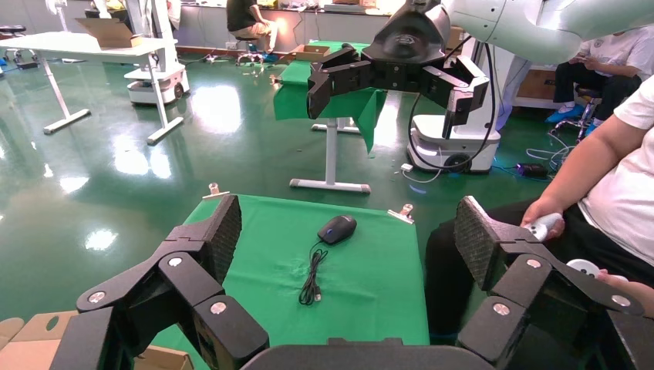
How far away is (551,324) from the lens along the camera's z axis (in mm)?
101

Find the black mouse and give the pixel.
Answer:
[338, 229]

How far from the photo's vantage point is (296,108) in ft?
6.600

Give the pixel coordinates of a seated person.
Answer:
[601, 193]

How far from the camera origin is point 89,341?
0.252ft
